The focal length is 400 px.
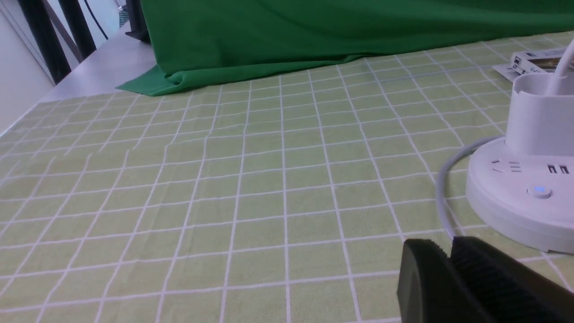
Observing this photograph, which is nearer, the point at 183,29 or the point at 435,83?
the point at 435,83

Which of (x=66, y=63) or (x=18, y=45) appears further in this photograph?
(x=18, y=45)

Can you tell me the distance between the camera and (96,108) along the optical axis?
66.0 centimetres

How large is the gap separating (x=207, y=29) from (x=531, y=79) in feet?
1.62

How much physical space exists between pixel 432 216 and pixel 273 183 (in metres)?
0.16

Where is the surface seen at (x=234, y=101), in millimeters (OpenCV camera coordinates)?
(-81, -98, 611)

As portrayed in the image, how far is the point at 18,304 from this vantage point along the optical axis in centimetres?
32.3

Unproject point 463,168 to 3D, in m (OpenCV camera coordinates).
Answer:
(0.171, 0.002, 0.397)

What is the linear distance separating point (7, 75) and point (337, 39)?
73.67 inches

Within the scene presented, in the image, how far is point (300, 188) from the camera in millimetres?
404

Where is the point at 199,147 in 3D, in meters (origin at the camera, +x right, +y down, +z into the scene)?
(-0.110, -0.023, 0.503)

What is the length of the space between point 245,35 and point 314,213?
41.5 cm

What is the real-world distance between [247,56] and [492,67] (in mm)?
382

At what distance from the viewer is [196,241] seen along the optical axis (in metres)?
0.36

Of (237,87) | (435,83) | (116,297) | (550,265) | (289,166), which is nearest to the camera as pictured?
(550,265)

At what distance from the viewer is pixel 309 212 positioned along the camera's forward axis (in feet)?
1.22

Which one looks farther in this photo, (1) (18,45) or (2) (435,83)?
(1) (18,45)

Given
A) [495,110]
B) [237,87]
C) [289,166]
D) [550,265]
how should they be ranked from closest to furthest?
[550,265] → [289,166] → [495,110] → [237,87]

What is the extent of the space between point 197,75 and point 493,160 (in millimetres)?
483

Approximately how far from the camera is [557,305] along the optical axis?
8.7 cm

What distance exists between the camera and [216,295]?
1.001ft

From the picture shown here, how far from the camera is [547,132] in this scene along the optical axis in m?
0.33

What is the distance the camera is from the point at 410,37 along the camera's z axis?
671mm
